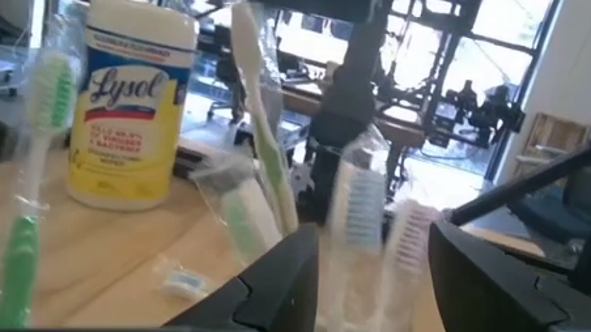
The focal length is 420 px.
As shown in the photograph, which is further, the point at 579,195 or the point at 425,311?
the point at 579,195

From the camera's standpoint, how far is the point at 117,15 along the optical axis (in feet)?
1.357

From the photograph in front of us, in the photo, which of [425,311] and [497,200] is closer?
[425,311]

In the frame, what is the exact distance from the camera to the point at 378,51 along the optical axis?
0.541 metres

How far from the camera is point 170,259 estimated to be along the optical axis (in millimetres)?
401

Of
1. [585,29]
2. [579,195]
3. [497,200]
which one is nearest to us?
[497,200]

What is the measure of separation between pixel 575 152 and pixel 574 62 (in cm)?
433.3

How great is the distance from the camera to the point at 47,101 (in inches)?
6.50

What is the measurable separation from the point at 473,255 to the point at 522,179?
1.590ft

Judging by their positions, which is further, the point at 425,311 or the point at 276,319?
the point at 425,311

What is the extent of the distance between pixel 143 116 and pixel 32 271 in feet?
0.931

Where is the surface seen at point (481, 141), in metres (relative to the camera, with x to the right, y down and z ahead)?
(0.804, -0.104, 1.747)

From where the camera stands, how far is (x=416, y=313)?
402mm

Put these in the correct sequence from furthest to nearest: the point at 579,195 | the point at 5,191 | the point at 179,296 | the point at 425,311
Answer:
1. the point at 579,195
2. the point at 5,191
3. the point at 425,311
4. the point at 179,296

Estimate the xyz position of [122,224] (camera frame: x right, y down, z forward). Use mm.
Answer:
(-172, 58, 446)

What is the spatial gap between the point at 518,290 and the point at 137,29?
0.423 metres

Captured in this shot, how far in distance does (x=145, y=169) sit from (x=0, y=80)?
4.180 metres

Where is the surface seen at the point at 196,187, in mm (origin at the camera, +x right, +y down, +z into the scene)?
(-130, 29, 585)

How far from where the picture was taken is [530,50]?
4.110 m

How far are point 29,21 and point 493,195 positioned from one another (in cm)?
520.5

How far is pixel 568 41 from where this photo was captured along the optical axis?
388.3 centimetres

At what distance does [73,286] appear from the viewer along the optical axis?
33.7 centimetres

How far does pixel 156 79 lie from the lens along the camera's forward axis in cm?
43.5
